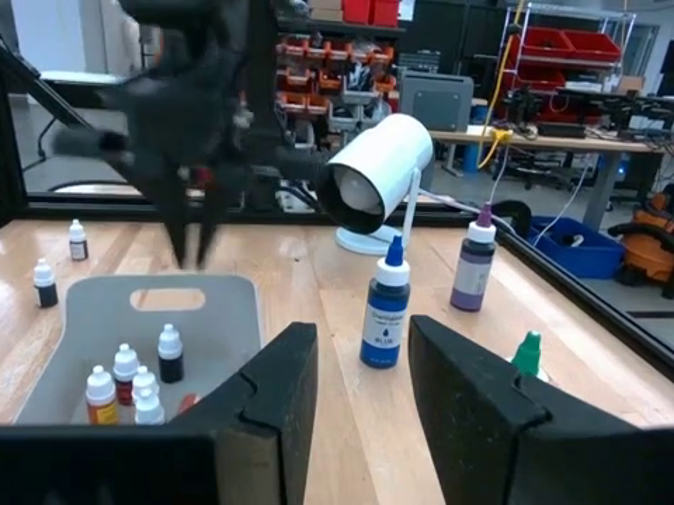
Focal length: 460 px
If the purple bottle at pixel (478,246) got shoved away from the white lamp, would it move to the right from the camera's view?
Yes
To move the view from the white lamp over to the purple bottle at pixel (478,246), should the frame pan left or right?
Right
